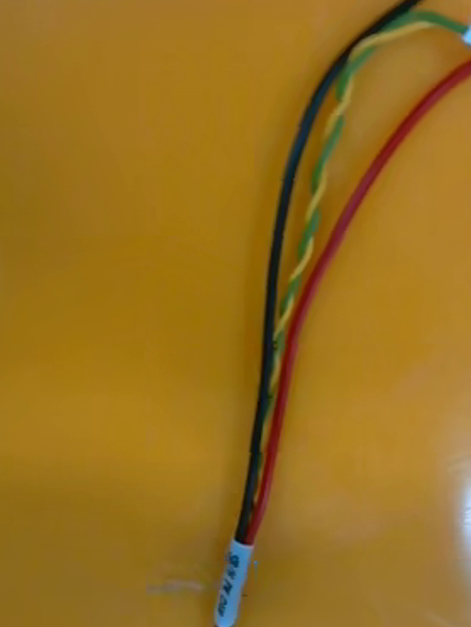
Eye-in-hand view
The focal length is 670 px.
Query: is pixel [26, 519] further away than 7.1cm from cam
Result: yes
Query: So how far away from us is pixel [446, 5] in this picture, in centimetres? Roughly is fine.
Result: Somewhere near 10cm.
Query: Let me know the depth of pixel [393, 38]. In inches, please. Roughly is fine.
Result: It's 4in away.
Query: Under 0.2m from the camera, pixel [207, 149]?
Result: yes
